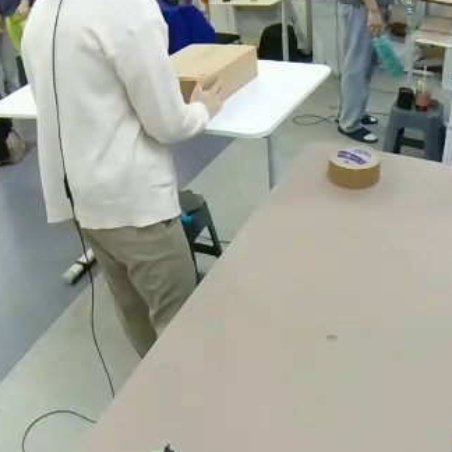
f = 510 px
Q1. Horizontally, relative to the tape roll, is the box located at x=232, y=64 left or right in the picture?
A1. left

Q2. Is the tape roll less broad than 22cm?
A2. yes

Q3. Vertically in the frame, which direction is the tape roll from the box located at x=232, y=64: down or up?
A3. down

